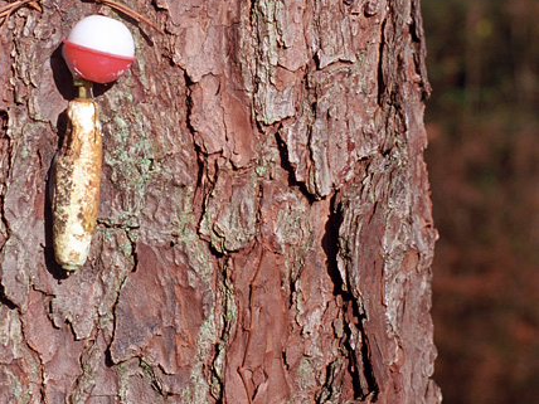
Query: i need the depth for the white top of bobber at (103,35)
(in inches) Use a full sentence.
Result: The white top of bobber at (103,35) lies at roughly 22.0 in from the camera.
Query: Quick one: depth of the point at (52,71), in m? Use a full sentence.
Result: In camera coordinates, the point at (52,71) has a depth of 0.587 m.
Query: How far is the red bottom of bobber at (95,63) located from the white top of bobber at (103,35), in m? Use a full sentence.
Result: The straight-line distance between the red bottom of bobber at (95,63) and the white top of bobber at (103,35) is 0.013 m.
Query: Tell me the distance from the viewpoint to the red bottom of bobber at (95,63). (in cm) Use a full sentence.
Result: Seen from the camera, the red bottom of bobber at (95,63) lies at a depth of 56.0 cm.
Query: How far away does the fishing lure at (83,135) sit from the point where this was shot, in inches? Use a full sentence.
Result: The camera is separated from the fishing lure at (83,135) by 22.6 in.
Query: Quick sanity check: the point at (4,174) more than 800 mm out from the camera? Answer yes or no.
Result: No
